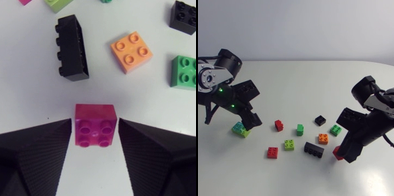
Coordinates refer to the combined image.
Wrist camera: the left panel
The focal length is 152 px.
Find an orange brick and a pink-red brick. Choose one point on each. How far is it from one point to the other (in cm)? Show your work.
Orange brick: pixel (131, 50), depth ≈ 14.2 cm
Pink-red brick: pixel (95, 125), depth ≈ 13.3 cm
Difference in the image plane ≈ 7.7 cm
Depth difference = 14.2 − 13.3 = 0.9 cm
Total distance = √(difference in the image plane² + depth difference²) = √(7.7² + 0.9²) = 7.8 cm
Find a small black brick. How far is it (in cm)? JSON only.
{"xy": [183, 16], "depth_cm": 14.0}
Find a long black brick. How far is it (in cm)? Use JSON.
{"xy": [71, 47], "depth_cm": 13.8}
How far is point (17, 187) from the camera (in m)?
0.045
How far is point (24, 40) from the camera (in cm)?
18.2
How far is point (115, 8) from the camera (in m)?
0.171
